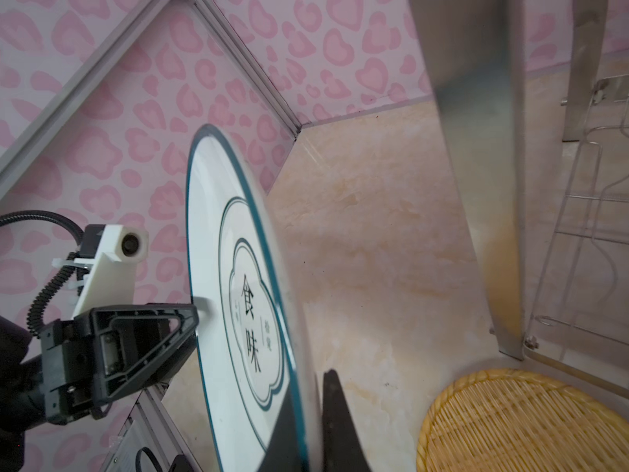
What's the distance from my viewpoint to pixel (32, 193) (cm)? 44.0
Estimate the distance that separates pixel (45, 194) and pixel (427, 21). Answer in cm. 63.0
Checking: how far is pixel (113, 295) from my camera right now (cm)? 23.3
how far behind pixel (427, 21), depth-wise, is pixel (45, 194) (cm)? 38.8
